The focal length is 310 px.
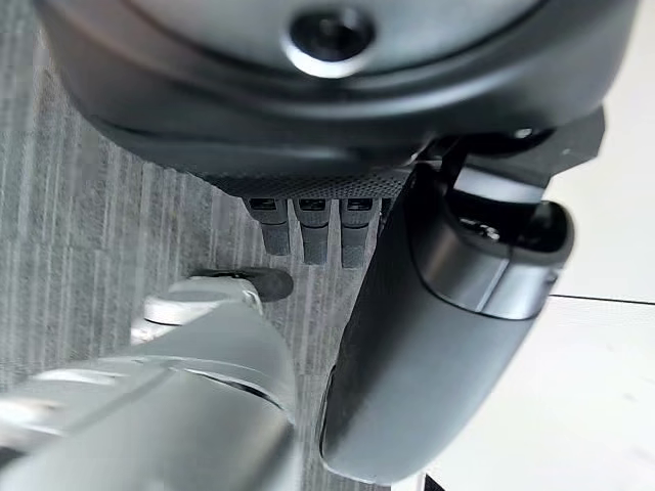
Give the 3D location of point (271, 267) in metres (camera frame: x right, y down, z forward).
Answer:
(-0.139, 0.017, 0.600)

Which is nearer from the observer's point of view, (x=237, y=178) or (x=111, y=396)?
(x=237, y=178)

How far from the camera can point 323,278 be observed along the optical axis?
640 mm

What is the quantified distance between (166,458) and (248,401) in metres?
0.047

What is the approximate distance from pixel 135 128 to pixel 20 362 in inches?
25.99

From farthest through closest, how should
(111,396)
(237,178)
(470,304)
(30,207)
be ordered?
(30,207)
(111,396)
(237,178)
(470,304)

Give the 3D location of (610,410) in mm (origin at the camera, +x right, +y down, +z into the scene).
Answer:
(326, 186, 379)

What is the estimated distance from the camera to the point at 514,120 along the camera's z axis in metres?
0.055

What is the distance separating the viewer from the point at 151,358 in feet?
0.556

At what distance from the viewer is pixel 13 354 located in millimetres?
477

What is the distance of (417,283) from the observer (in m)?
0.064

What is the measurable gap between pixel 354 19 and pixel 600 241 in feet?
1.604

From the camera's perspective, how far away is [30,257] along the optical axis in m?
0.474

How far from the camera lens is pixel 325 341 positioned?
0.658 m

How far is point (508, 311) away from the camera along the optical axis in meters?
0.061

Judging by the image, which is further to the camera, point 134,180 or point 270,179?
point 134,180

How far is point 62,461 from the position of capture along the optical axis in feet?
0.318

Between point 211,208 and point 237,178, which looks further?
point 211,208

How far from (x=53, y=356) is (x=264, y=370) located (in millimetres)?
533

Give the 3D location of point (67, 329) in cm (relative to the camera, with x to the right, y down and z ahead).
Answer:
(-44.7, 11.5, 50.1)

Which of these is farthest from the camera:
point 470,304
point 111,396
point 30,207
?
point 30,207

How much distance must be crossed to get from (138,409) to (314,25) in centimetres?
14.6
